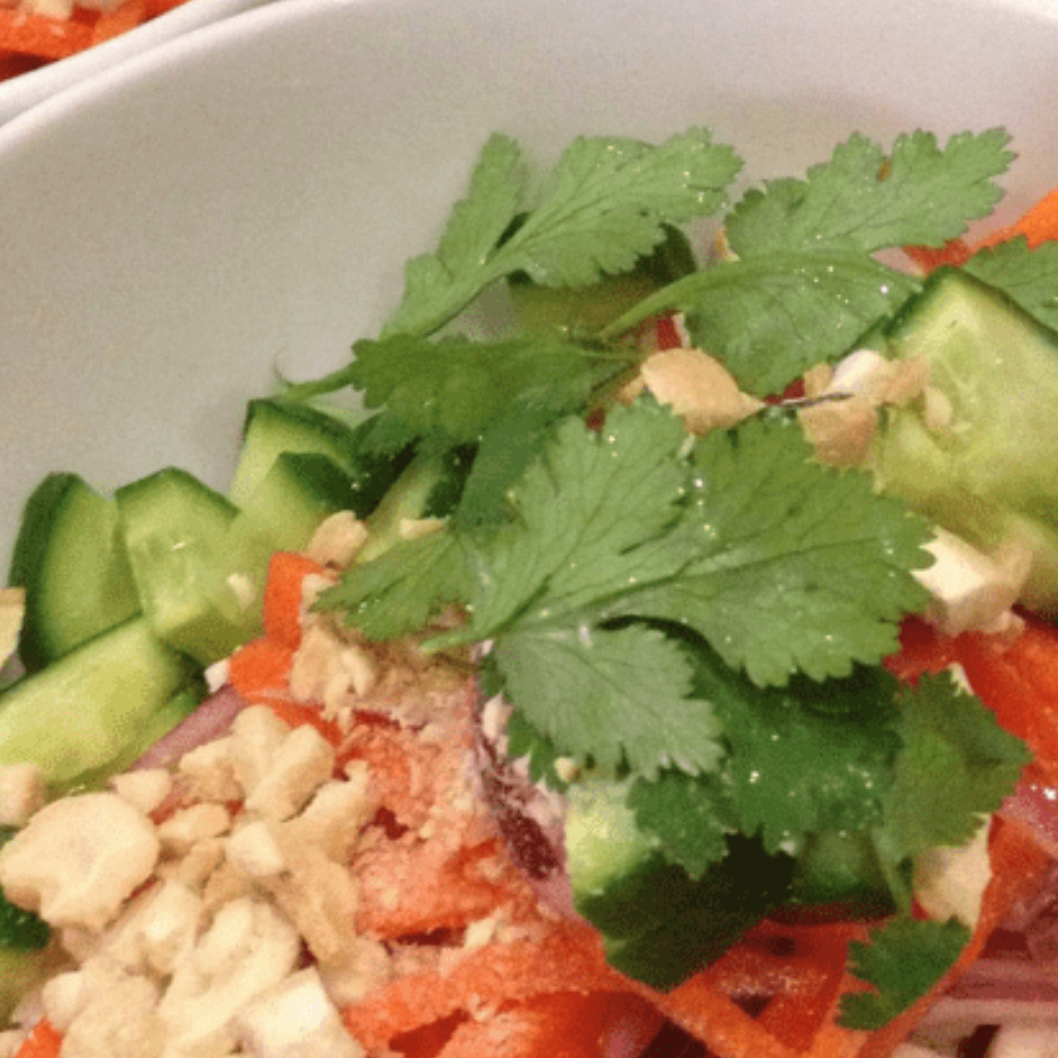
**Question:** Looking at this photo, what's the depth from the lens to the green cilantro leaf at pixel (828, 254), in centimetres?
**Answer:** 16.8

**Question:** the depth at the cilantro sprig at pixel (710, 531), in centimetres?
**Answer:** 14.4

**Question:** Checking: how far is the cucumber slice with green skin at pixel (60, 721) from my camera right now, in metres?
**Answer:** 0.165

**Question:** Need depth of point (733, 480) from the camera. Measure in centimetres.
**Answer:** 14.4

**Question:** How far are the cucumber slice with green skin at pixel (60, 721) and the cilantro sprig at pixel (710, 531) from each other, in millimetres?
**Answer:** 62

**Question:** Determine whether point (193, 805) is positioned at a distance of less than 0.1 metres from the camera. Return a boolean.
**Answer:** False

